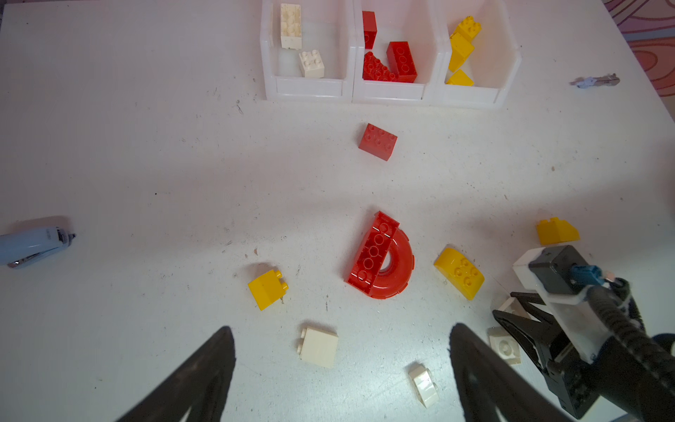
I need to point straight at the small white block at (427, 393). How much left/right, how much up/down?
Right by 10.2 cm, down by 21.2 cm.
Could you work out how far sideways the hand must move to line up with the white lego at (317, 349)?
Left by 2.4 cm.
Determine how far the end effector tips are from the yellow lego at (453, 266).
26.5 cm.
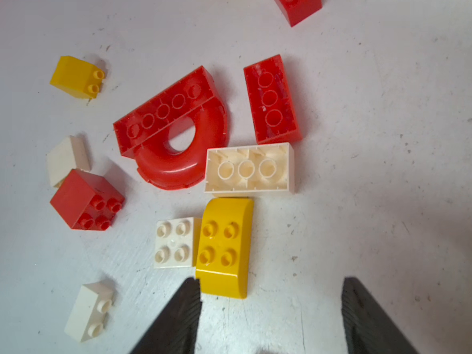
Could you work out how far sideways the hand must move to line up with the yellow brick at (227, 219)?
Left by 3.1 cm.
